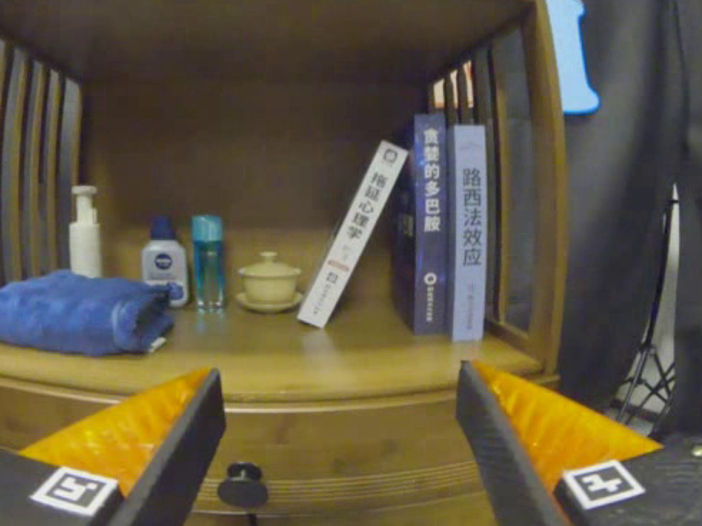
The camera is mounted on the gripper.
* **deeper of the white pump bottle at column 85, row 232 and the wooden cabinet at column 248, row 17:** white pump bottle
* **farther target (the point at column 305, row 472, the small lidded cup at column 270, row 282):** small lidded cup at column 270, row 282
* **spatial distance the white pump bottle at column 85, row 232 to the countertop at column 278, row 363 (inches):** 13
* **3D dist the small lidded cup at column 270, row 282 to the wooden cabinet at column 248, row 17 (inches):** 14
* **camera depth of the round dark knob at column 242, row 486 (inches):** 13
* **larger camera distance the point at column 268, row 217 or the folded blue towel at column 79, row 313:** point at column 268, row 217
